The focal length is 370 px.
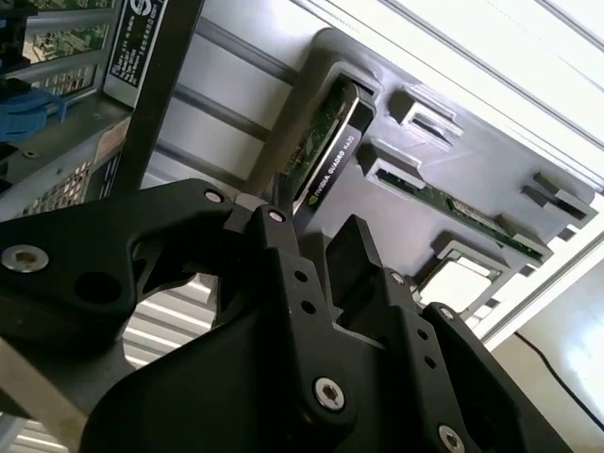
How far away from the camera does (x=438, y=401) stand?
72mm

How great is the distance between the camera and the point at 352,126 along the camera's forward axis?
0.517 ft

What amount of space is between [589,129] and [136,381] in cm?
28.9

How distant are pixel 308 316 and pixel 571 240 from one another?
0.288 metres

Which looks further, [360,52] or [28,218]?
[360,52]

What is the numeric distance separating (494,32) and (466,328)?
0.592 feet

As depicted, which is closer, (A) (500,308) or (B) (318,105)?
(B) (318,105)

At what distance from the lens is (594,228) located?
27.5 cm

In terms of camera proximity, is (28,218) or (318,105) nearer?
(28,218)

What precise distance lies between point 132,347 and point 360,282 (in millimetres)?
298

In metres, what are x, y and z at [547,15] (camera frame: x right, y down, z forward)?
(0.136, -0.115, 0.203)

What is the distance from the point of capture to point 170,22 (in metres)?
0.189

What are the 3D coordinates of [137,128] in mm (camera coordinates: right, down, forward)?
(-95, -56, 215)

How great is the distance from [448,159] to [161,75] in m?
0.179

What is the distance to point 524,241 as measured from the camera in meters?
0.244

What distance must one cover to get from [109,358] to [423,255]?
0.809 ft

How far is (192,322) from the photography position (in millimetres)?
328

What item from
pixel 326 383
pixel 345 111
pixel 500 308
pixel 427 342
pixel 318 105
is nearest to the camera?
pixel 326 383

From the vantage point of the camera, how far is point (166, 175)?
0.253 m

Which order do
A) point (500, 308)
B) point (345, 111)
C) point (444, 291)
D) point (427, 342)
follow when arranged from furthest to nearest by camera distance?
point (500, 308) → point (444, 291) → point (345, 111) → point (427, 342)

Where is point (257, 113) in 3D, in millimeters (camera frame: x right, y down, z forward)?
(-27, -69, 230)

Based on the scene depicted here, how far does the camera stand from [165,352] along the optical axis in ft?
1.143

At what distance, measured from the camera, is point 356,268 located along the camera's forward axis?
127mm
